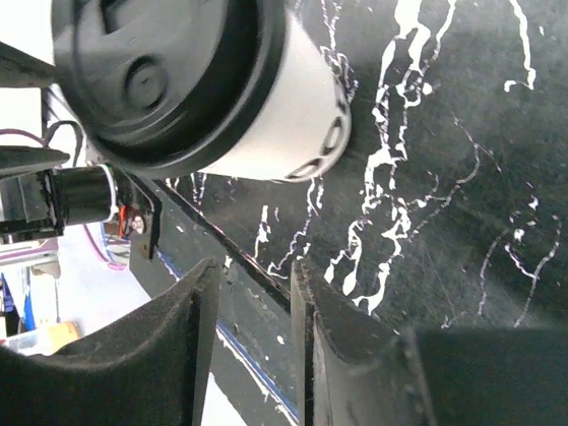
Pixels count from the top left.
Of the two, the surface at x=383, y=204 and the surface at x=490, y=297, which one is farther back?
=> That would be the surface at x=383, y=204.
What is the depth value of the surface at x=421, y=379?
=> Around 4.1 centimetres.
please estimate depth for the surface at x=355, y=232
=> I'd estimate 24.0 centimetres.
